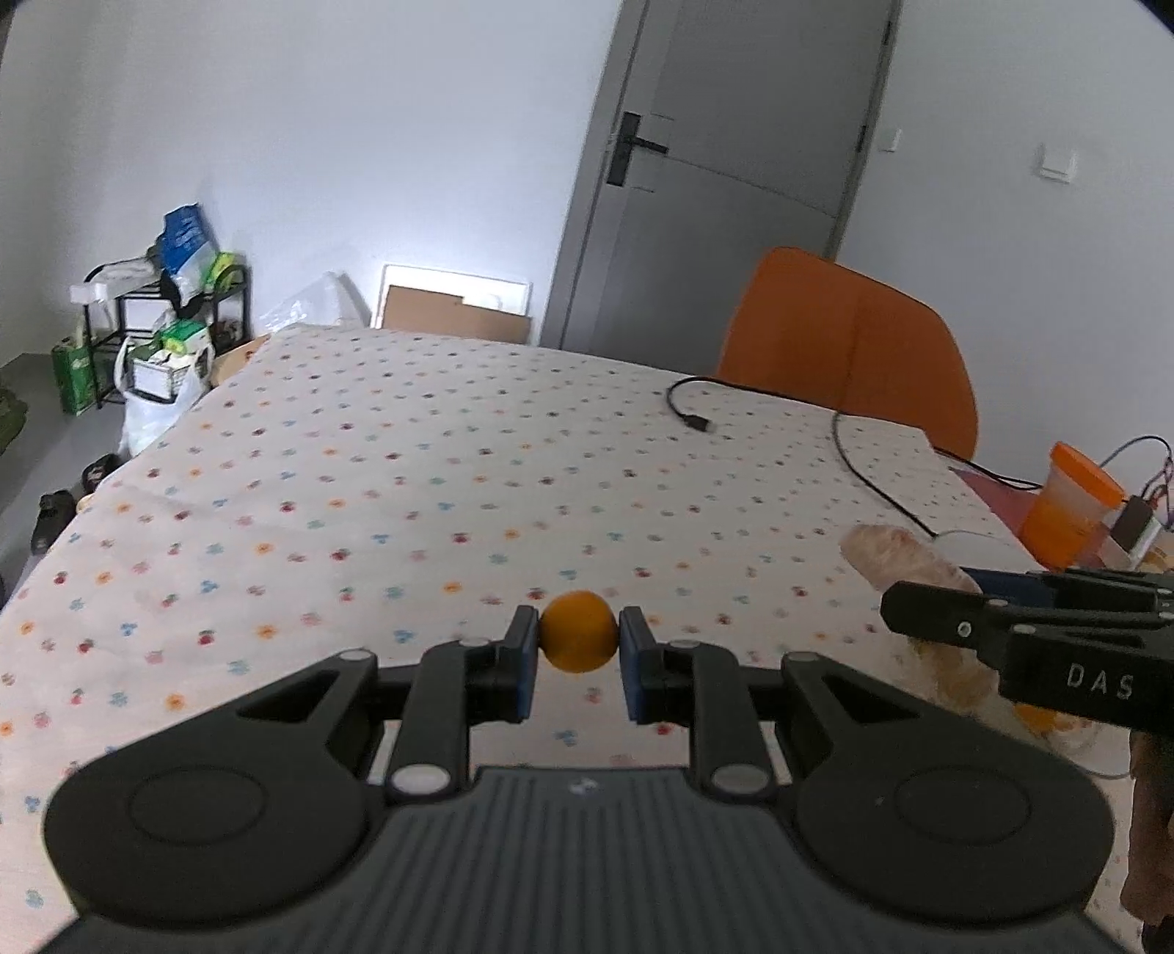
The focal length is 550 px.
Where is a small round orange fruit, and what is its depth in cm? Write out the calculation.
Location: (578, 632)
Endpoints: (577, 591), (580, 673)
Size in the image = √((580 - 577)² + (673 - 591)²) = 82 px
Real size ≈ 2.4 cm
Distance from the camera = focal length · real size / size in the image = 550 · 2.4 / 82 = 16.1 cm
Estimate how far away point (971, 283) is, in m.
1.011
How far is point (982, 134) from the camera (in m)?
0.882
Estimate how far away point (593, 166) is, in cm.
141.6
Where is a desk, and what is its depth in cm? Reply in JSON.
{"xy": [412, 470], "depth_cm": 29.5}
